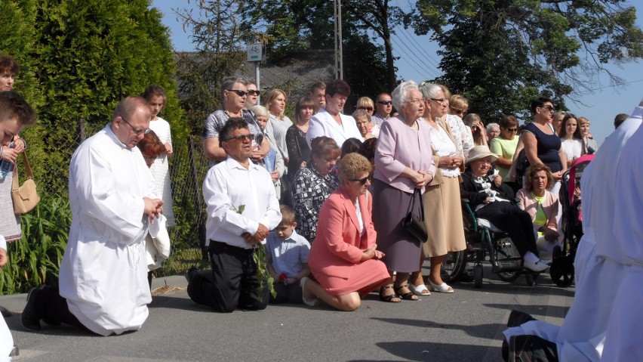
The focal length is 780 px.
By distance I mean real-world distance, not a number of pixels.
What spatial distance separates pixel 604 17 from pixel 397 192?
99.7 ft

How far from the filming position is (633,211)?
3811 mm

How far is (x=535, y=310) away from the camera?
766 cm

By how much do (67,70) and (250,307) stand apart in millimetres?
3636

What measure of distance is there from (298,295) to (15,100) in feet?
11.5

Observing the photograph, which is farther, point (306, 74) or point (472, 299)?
point (306, 74)

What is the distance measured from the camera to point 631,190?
3.80 meters

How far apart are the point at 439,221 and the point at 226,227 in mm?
2476

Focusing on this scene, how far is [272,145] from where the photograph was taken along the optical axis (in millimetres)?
9828

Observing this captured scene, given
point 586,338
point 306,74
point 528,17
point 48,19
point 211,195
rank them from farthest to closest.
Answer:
1. point 306,74
2. point 528,17
3. point 48,19
4. point 211,195
5. point 586,338

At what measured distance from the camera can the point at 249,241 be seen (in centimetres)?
732

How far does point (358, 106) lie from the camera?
10.7m

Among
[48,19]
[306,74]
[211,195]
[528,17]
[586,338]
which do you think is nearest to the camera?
[586,338]

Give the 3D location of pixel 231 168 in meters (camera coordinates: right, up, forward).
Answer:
(-0.86, 0.12, 7.44)

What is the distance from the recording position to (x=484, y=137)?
1129 cm

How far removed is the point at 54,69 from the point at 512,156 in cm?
652

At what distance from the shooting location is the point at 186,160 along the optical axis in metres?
10.9

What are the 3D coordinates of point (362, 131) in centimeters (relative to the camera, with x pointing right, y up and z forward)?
(55, 66, 1038)

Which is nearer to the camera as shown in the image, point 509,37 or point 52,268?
point 52,268

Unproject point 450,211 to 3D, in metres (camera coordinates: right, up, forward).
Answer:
(1.43, -0.34, 8.65)

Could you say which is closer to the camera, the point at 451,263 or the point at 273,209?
the point at 273,209

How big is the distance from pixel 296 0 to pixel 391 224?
132 feet

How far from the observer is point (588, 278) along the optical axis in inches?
182
